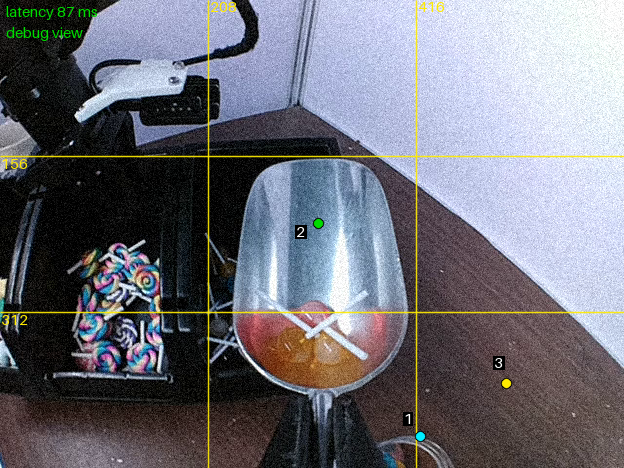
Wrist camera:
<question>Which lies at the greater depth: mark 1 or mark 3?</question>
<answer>mark 3</answer>
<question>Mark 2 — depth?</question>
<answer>13.9 cm</answer>
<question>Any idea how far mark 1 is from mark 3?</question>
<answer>13.5 cm</answer>
